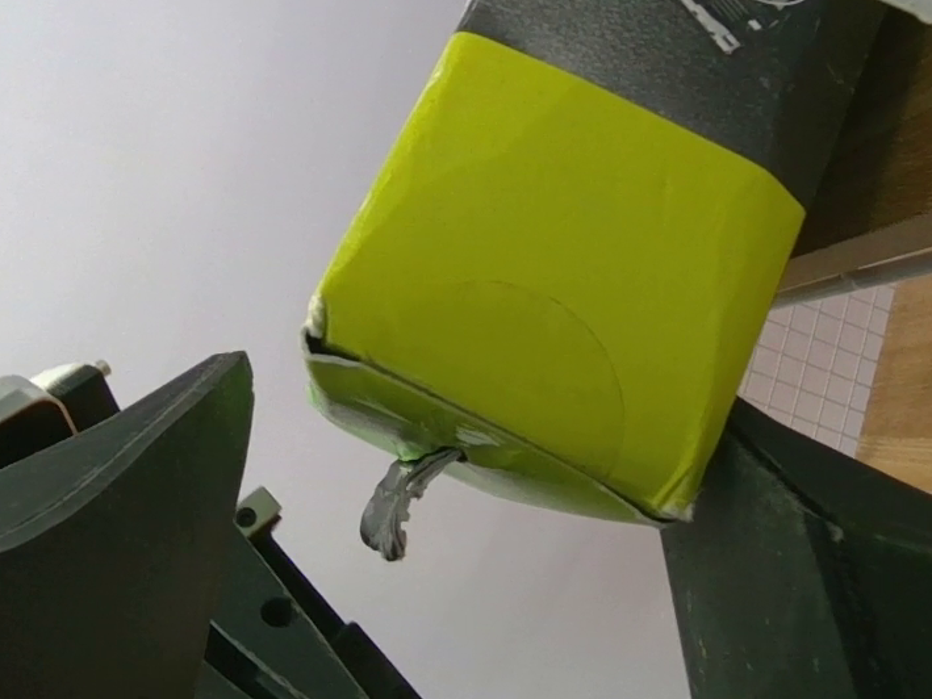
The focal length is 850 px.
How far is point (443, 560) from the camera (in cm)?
77.0
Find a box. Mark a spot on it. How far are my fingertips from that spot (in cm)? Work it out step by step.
Where the fingertips would meet: at (439, 364), depth ≈ 14.9 cm
Box: at (543, 297), depth ≈ 9.8 cm
Forward = object depth − fingertip depth = 9.8 − 14.9 = -5.1 cm
Right of the fingertips ≈ 1.2 cm
Down from the fingertips ≈ -1.4 cm
Total distance = √(forward² + right² + down²) = √((-5.1)² + 1.2² + (-1.4)²) = 5.4 cm
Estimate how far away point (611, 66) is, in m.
0.103
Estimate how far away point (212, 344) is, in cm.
70.2
